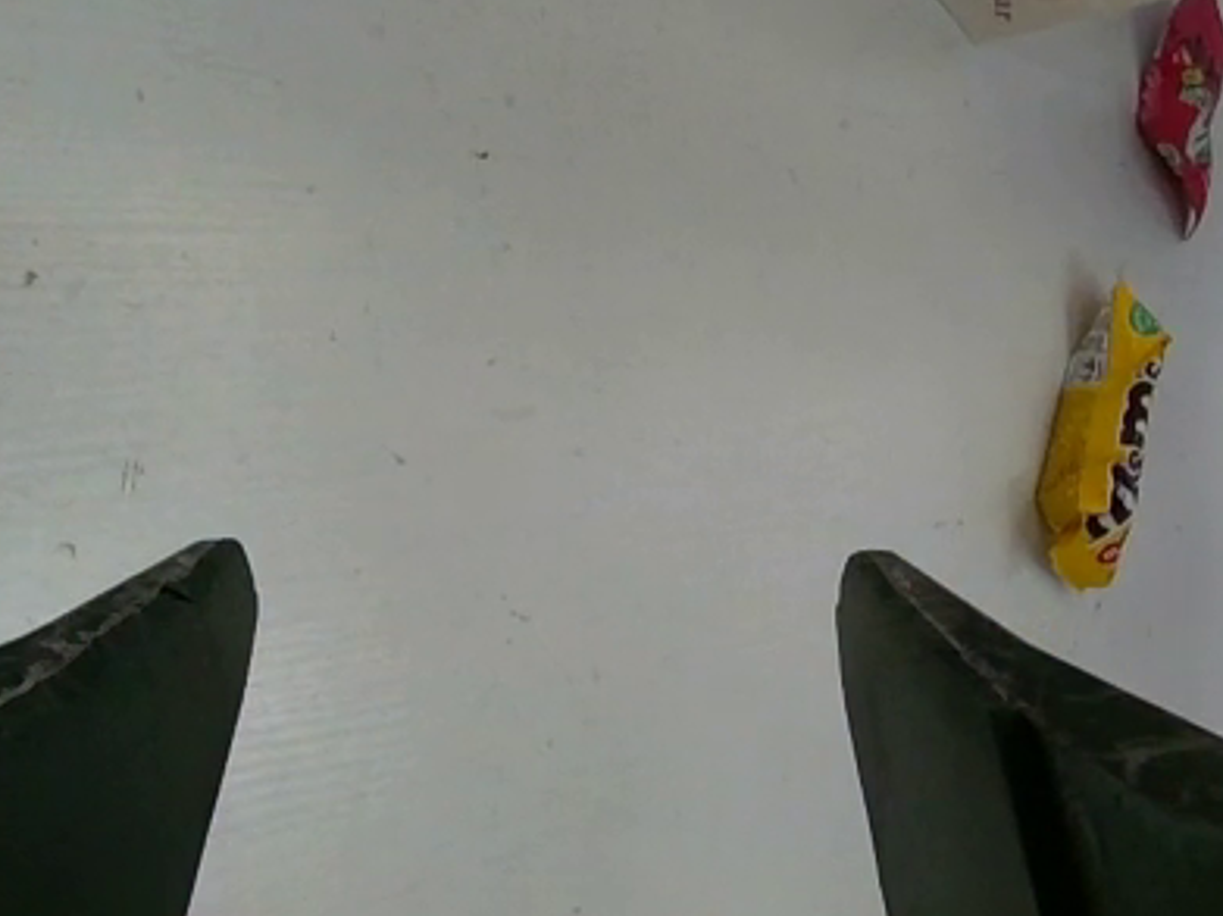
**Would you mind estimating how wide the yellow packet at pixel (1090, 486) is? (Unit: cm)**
3.5 centimetres

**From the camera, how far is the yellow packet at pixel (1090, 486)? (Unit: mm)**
478 millimetres

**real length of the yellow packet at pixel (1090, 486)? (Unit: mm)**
119 millimetres

